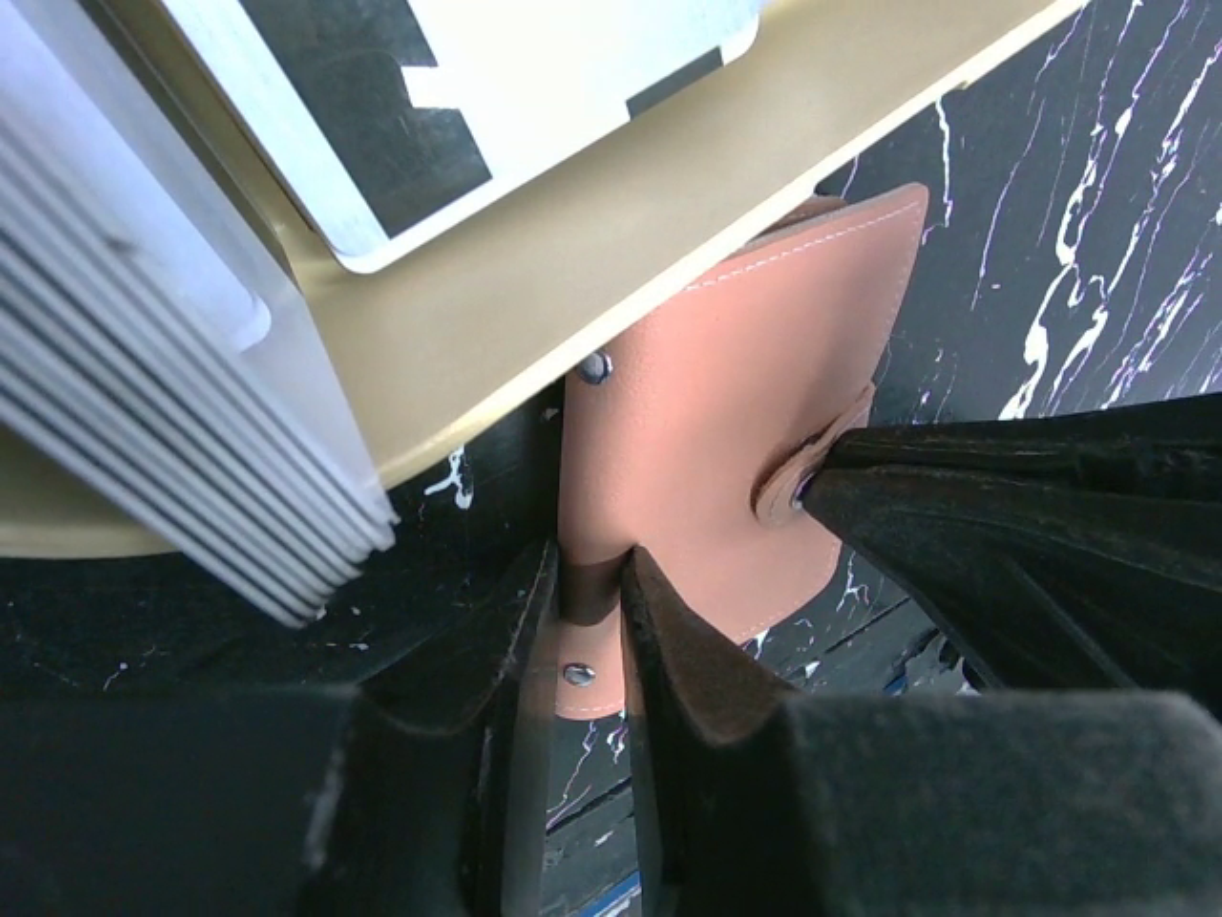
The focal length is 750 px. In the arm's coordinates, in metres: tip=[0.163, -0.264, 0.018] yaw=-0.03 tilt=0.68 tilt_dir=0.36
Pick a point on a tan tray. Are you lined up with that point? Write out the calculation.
Tan tray: pixel (443, 339)
Where the gripper would land if lowered vertically: (587, 559)
Error right in the image ≈ -0.037 m
Error up in the image ≈ 0.070 m
Image right, in the arm's axes = (cos(yaw), sin(yaw)) = (cos(-0.03), sin(-0.03)) = (1.000, -0.030)
Image up, in the arm's axes = (-sin(yaw), cos(yaw)) = (0.030, 1.000)
Move = error right * image right + error up * image up = -0.037 * (1.000, -0.030) + 0.070 * (0.030, 1.000) = (-0.035, 0.071) m
Target = tip + move = (0.163, -0.264) + (-0.035, 0.071) = (0.128, -0.193) m
Distance to move = sqrt((-0.035)^2 + 0.071^2) = 0.079 m
Lined up (within 0.02 m)? 0.079 >= 0.02, so no
